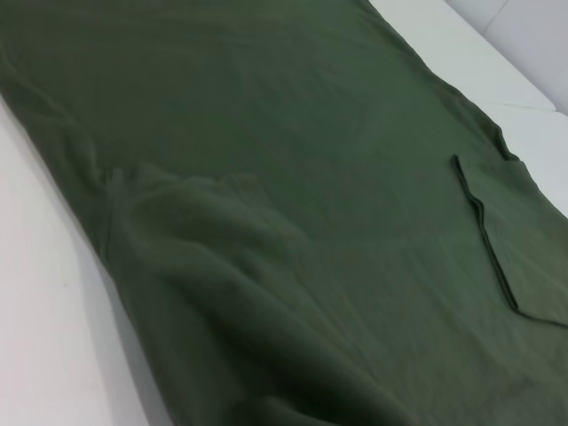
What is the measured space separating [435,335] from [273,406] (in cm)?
13.1

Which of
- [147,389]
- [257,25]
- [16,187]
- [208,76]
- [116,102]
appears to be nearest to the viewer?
[147,389]

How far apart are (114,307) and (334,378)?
10.5cm

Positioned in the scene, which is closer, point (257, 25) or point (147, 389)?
point (147, 389)

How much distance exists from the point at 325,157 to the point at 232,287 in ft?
0.56

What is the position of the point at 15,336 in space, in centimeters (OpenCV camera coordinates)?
(-10.0, 4.6, 20.9)

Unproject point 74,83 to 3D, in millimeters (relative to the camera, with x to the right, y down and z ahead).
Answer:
(-121, -79, 325)

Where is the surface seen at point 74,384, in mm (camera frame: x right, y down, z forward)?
(-77, 64, 207)

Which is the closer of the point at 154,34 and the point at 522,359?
the point at 522,359

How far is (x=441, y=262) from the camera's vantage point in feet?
1.24

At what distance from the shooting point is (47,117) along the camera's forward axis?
292 mm

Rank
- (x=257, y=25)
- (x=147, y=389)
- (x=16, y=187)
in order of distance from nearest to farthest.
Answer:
(x=147, y=389)
(x=16, y=187)
(x=257, y=25)

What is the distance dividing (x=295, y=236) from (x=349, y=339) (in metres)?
0.07

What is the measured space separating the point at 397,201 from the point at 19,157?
25.6cm

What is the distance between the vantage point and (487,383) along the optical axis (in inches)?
12.32

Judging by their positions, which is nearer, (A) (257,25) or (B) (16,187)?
(B) (16,187)

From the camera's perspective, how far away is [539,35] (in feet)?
2.78

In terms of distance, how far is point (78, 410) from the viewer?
0.659 ft

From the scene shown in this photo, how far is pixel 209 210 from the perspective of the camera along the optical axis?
0.29 m

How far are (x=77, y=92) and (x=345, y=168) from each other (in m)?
0.19

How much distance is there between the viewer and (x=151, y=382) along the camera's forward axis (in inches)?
8.71

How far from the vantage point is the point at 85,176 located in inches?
10.77

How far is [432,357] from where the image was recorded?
30.7 cm
